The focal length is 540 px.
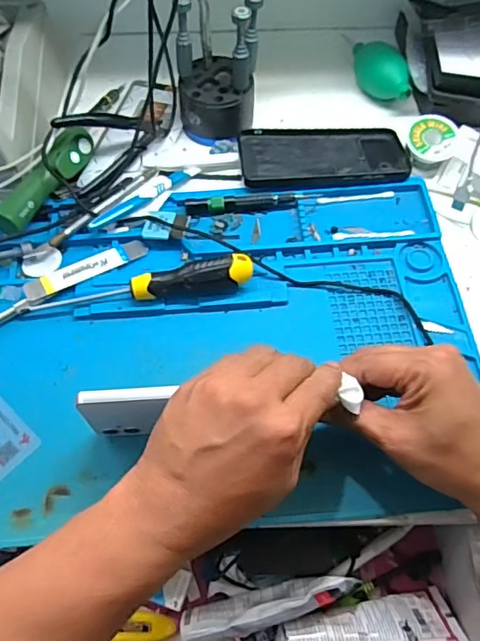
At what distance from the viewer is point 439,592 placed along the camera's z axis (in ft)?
1.486

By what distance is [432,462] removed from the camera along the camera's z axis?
33.1 centimetres

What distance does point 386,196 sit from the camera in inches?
21.55

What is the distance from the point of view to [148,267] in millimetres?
501

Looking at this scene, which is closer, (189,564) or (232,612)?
(232,612)

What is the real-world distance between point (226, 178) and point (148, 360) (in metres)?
0.210

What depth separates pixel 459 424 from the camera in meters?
0.325

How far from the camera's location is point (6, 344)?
0.460 meters

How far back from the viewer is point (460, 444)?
324 millimetres

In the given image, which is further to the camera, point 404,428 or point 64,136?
point 64,136

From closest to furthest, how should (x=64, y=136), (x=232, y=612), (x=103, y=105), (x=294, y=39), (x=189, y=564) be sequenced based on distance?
(x=232, y=612) < (x=189, y=564) < (x=64, y=136) < (x=103, y=105) < (x=294, y=39)

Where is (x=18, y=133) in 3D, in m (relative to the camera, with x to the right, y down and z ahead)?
(-0.214, -0.179, 0.517)

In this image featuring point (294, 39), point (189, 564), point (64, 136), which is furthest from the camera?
point (294, 39)

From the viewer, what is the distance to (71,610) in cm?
28.0

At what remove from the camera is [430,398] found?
1.091ft

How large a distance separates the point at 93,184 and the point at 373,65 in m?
0.332

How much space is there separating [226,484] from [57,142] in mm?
393

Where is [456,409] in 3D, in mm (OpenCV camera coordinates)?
(132, 54, 328)

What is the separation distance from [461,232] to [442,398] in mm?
254

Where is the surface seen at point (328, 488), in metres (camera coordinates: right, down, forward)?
(0.067, 0.127, 0.404)

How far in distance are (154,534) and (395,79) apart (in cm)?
52.1

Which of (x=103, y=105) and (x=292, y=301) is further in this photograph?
(x=103, y=105)

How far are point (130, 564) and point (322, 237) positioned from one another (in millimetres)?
345
